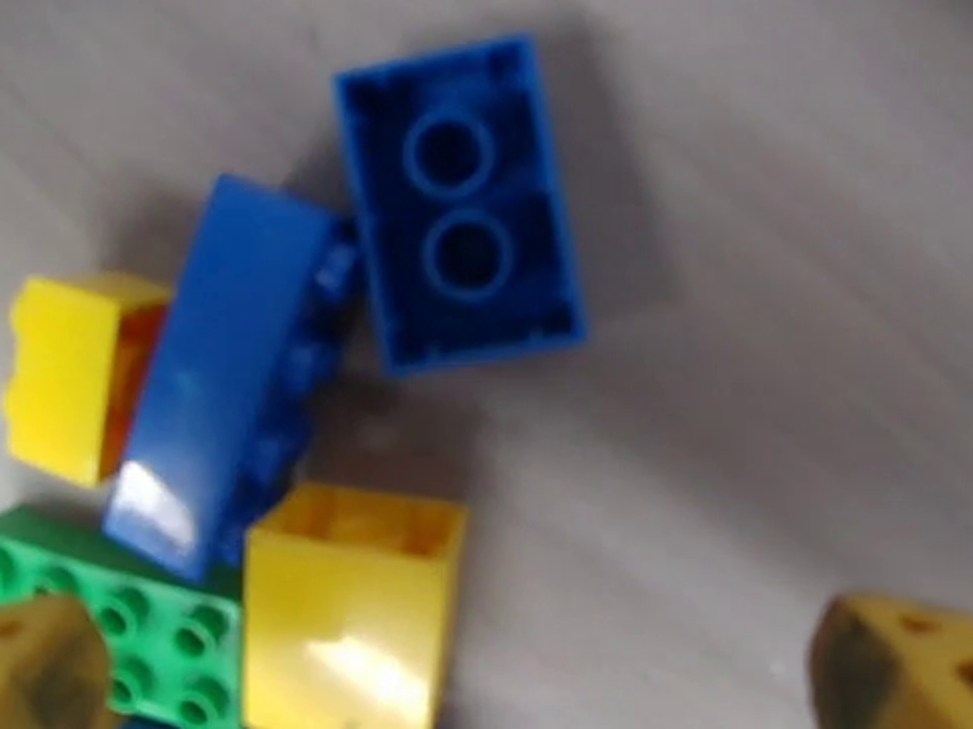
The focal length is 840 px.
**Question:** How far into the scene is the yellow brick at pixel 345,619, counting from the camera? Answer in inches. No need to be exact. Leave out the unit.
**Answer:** 5

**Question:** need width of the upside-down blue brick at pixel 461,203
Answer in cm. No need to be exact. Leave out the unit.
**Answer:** 3

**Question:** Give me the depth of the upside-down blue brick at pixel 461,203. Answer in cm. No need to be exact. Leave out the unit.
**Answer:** 13

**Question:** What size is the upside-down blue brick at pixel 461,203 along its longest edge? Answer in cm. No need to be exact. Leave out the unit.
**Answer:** 5

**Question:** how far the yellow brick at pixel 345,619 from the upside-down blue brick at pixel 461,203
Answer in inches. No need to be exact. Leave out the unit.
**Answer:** 3

